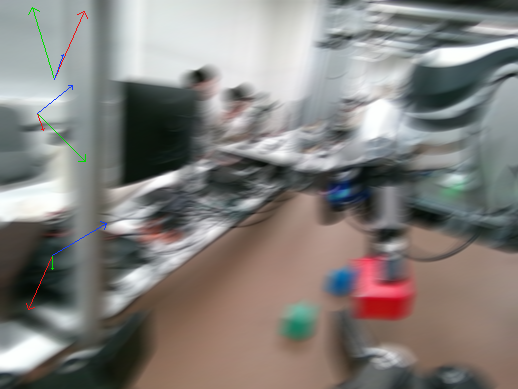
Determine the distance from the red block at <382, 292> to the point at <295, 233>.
Somewhere around 77 cm.
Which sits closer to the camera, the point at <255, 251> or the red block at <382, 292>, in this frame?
Looks like the red block at <382, 292>.
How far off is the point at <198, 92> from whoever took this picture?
I'd say 125 cm.
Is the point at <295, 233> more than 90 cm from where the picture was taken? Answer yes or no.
yes
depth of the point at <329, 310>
The camera is 74 cm from the point at <329, 310>.
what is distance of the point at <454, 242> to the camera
Around 132 cm.
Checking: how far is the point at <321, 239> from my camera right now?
Its depth is about 111 cm.
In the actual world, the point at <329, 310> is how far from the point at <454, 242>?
Roughly 89 cm.
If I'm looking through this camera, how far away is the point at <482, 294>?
Somewhere near 94 cm.
